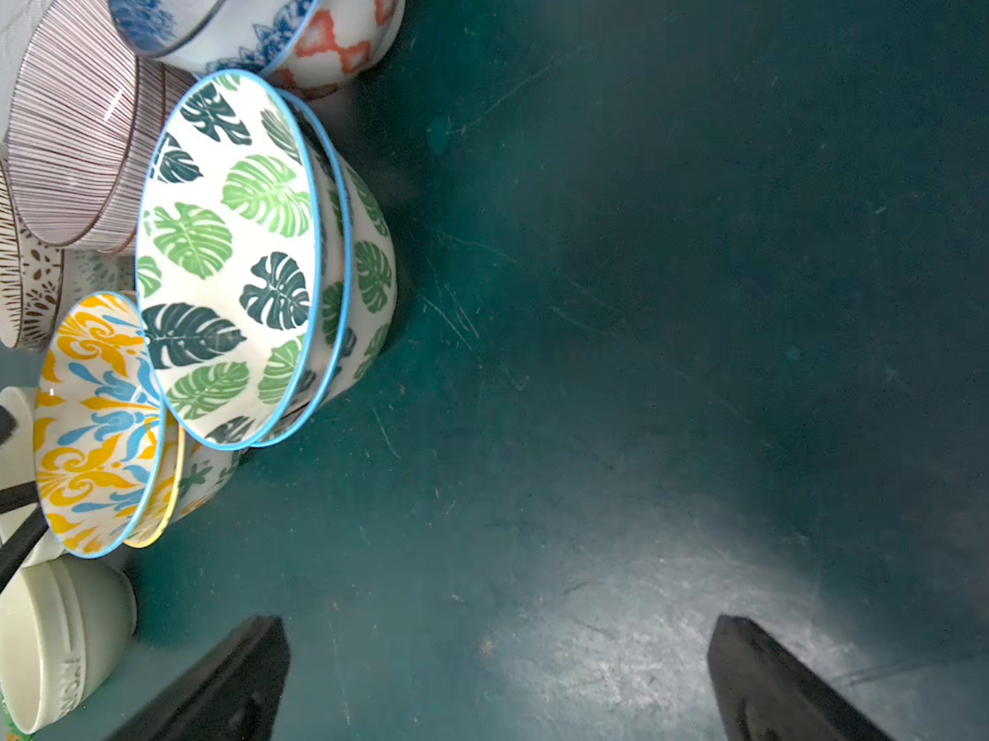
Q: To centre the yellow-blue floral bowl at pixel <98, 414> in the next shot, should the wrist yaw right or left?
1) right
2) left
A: 2
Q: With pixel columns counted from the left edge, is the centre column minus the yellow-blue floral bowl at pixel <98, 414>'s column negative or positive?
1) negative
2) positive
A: 2
